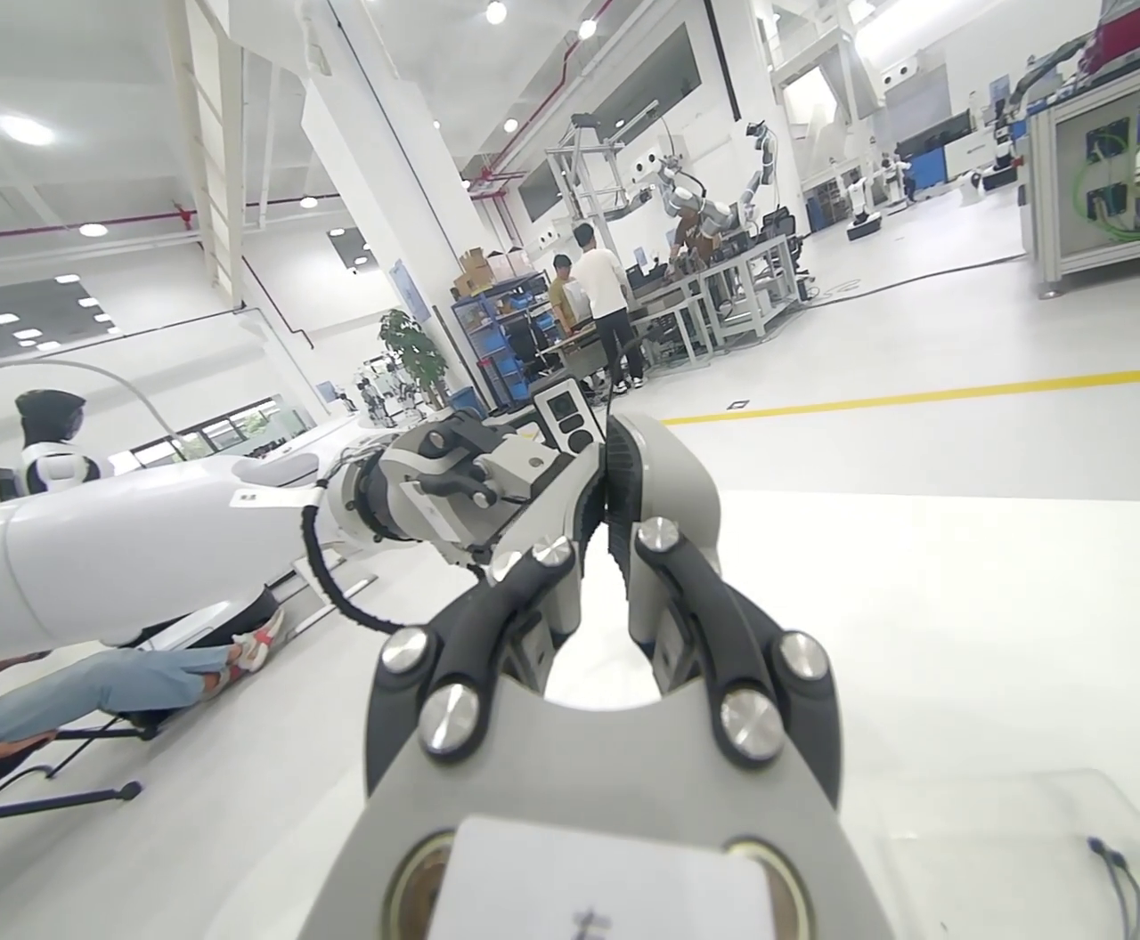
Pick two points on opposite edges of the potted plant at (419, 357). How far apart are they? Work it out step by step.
Physical size: about 123.6 cm
Opposite edges: (385, 313), (445, 390)
Size in pixels = sqrt((445 - 385)^2 + (390 - 313)^2) = 98 px
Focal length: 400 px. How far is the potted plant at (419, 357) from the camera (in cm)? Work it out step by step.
Distance = focal length * physical size / size in pixels = 400 * 123.6 / 98 = 504.5 cm
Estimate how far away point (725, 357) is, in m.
3.732
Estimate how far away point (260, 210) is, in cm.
564.9
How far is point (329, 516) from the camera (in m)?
0.235
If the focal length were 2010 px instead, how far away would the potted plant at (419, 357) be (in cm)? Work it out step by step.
Distance = focal length * physical size / size in pixels = 2010 * 123.6 / 98 = 2535.1 cm
